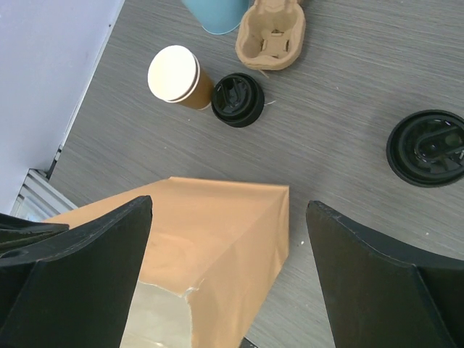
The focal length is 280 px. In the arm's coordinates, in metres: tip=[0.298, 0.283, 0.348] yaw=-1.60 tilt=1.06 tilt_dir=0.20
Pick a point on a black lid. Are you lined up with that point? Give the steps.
Black lid: at (428, 148)
Going straight down, the gripper lands at: (309, 212)
Offset right in the picture: about 0.144 m
Offset up in the picture: about 0.069 m
Picture right, in the arm's axes = (cos(yaw), sin(yaw)) = (cos(-1.60), sin(-1.60)) = (-0.029, -1.000)
Picture up, in the arm's axes = (-sin(yaw), cos(yaw)) = (1.000, -0.029)
Move = offset right * picture right + offset up * picture up = 0.144 * (-0.029, -1.000) + 0.069 * (1.000, -0.029) = (0.065, -0.146) m
New position = tip + move = (0.298, 0.283) + (0.065, -0.146) = (0.363, 0.137) m
Distance to move = sqrt(0.065^2 + (-0.146)^2) = 0.160 m
Lined up (within 0.02 m)? 0.160 >= 0.02, so no
